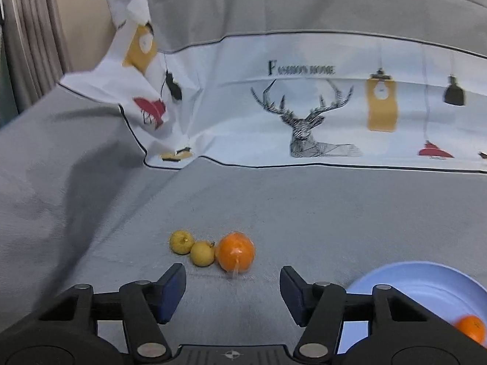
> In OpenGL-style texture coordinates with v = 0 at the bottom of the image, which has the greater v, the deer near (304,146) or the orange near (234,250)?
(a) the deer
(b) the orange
a
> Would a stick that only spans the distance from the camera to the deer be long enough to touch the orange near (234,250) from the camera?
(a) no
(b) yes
b
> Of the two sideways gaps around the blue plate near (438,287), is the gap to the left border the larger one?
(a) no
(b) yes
b
